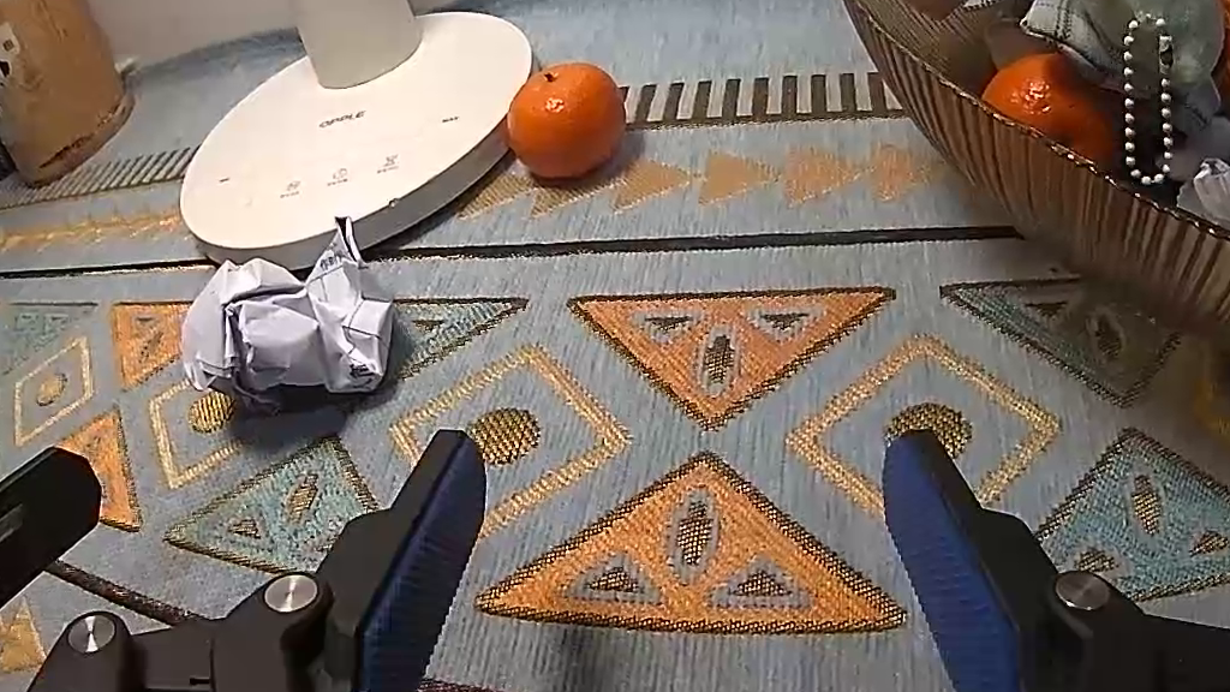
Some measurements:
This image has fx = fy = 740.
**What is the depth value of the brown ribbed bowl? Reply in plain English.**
About 107 mm from the camera.

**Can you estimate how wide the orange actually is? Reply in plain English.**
That'd be about 39 mm.

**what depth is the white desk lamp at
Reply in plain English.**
Approximately 249 mm.

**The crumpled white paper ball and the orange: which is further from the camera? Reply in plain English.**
That would be the orange.

